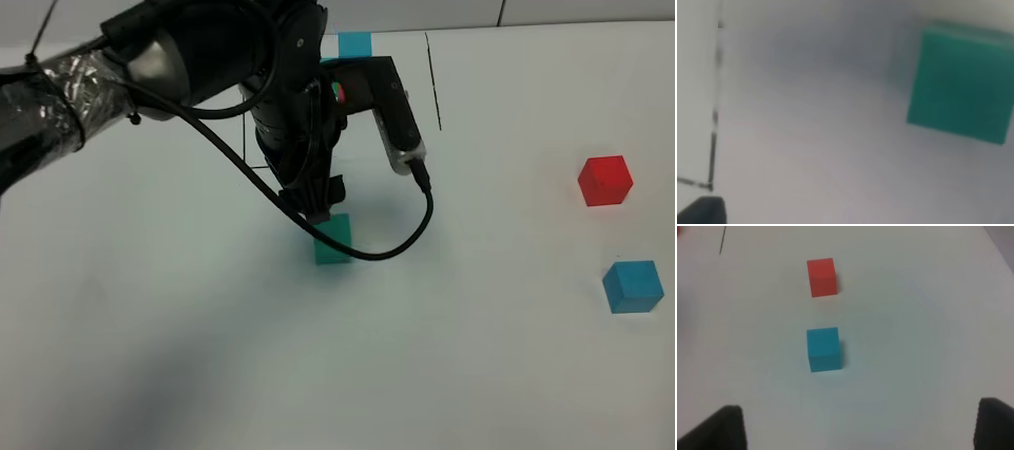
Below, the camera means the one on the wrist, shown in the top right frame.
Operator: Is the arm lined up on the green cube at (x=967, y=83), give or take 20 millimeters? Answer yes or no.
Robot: No
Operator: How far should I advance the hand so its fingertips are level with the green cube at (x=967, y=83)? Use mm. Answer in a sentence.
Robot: Moving straight along its axis, the tool tip reaches the level of the green cube at (x=967, y=83) after 75 millimeters.
